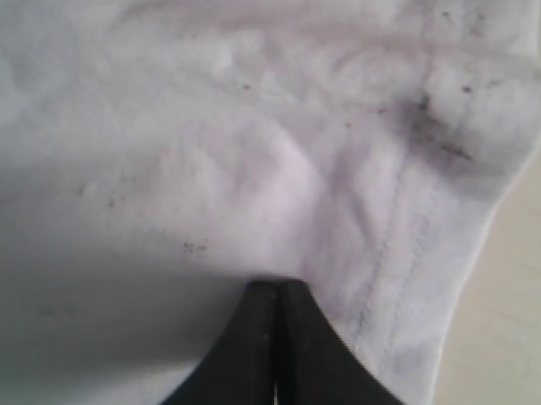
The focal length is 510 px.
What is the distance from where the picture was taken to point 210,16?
105mm

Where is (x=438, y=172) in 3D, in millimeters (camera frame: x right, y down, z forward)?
(35, -6, 106)

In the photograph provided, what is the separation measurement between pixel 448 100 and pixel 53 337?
0.329ft

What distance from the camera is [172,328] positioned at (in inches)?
4.69

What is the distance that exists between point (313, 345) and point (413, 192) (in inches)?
1.55

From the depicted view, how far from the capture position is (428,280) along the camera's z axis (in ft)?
0.367

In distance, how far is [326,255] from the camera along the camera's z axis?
0.114 metres

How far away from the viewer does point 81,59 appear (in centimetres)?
10.7

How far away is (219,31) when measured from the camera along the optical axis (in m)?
0.103

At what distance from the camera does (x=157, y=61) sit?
0.343 feet

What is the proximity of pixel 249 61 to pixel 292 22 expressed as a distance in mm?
12

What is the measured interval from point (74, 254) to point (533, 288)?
0.340 feet

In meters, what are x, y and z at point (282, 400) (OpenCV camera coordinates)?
(0.002, 0.039, 0.103)

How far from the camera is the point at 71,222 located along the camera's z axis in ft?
0.377

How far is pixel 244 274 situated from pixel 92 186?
3.9 centimetres

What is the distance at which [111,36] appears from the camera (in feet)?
0.344

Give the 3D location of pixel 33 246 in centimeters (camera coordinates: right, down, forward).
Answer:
(-5.3, 1.0, 11.6)

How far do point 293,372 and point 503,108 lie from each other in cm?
6.2
